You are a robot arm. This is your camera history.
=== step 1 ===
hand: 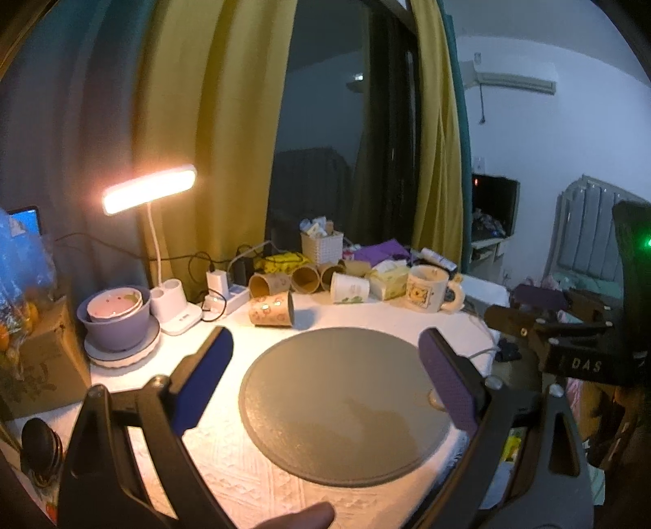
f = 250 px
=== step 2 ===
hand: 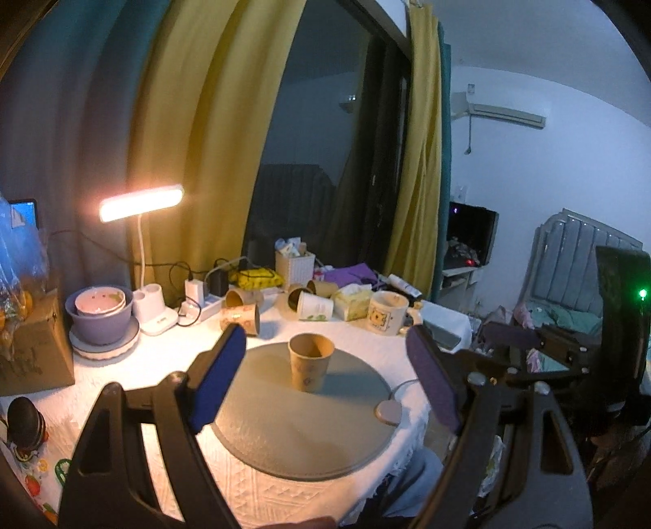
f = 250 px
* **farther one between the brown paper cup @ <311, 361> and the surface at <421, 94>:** the surface at <421, 94>
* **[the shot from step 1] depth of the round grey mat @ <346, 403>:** 30 cm
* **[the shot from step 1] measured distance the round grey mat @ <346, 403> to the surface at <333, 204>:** 95 cm
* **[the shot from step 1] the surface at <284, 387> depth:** 33 cm
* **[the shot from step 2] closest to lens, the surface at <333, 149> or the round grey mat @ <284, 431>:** the round grey mat @ <284, 431>
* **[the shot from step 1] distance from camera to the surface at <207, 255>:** 54 cm
